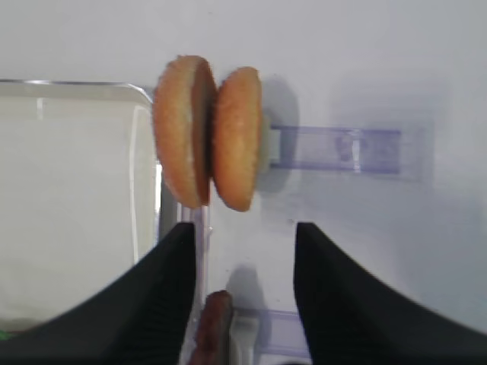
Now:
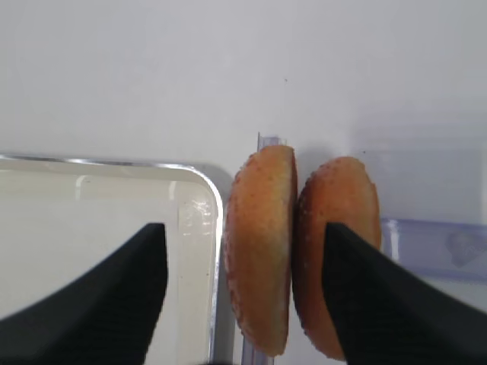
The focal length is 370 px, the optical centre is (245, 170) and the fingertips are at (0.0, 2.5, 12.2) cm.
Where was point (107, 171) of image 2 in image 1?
[65, 92]
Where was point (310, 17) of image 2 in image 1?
out of view
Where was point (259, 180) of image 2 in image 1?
[172, 73]
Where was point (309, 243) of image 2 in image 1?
[215, 126]
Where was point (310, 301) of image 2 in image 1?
[219, 170]
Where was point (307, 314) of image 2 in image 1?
[219, 184]
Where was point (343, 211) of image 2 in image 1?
[236, 99]
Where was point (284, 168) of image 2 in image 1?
[190, 65]
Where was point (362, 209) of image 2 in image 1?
[249, 97]
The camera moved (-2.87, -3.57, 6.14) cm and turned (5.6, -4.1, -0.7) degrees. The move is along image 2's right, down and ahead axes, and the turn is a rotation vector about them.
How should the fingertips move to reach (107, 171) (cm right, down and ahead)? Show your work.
Match in image 1: (65, 92)
Lens distortion: small
Without the rotation = (65, 92) rotated by (-5.6, 4.1, 0.7) degrees = (100, 129)
Parallax in y = 129 - 171 = -42 px
Pixels from centre = 129 - 170 = -41 px
Depth = (focal length · move down - pixels from centre · move ahead) / parallax = (370 · (-3.57) - (-41) · 6.14) / (-42) = (-1320.9 - (-251.74)) / (-42) = -1069.16 / (-42) = 25.5 cm
Right of the camera = (x - centre x) · depth / focal length = (107 - 245) · 25.5 / 370 = -9.5 cm
Down from the camera = (y - centre y) · depth / focal length = (171 - 170) · 25.5 / 370 = 0.1 cm
Offset = (right, down, depth) - fingertips = (-9.5, 0.1, 25.5) - (0.0, 2.5, 12.2) = (-9.5, -2.4, 13.3) cm
If I closed now, would that point be between the fingertips? no
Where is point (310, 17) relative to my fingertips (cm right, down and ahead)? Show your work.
Match in image 1: out of view, so can't triangulate
Depth by eye ≈ 24.7 cm
Right of the camera = (x - centre x) · depth / focal length = (310 - 245) · 24.7 / 370 = 4.3 cm
Down from the camera = (y - centre y) · depth / focal length = (17 - 170) · 24.7 / 370 = -10.2 cm
Offset = (right, down, depth) - fingertips = (4.3, -10.2, 24.7) - (0.0, 2.5, 12.2) = (4.3, -12.7, 12.5) cm
If I closed now, would that point be between the fingertips? no
